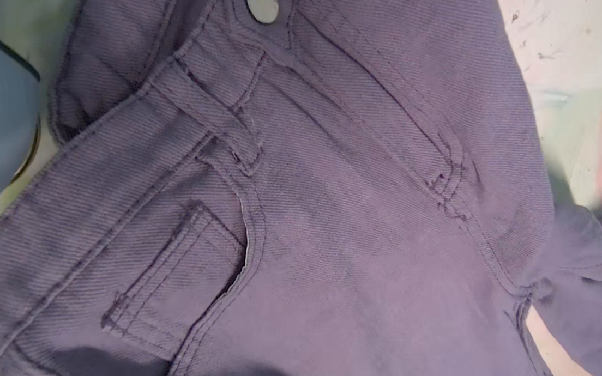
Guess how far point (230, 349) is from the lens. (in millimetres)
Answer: 193 mm.
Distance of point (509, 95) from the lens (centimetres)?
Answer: 19.1 cm.
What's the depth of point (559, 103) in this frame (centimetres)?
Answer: 31.5 cm.
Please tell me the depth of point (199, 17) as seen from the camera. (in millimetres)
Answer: 159 mm.
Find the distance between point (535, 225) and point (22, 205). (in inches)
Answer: 10.2 in.
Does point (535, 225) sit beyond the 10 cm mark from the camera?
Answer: Yes.
